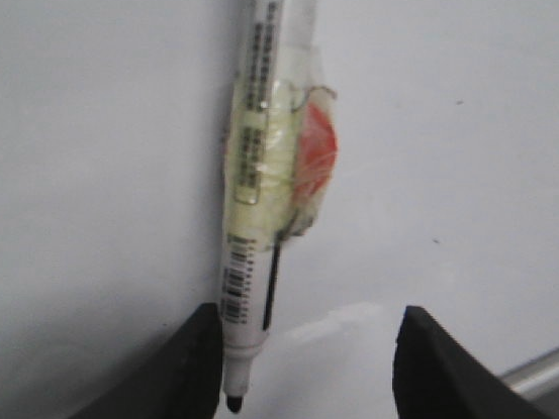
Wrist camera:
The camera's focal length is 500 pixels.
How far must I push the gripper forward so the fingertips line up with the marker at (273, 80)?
Roughly 0.9 centimeters ahead of the tips.

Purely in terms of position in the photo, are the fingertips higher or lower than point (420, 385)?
The fingertips are higher in the photo.

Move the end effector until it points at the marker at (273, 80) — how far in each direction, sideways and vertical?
0.7 centimeters left and 5.8 centimeters up.

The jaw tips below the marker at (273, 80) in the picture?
Yes.

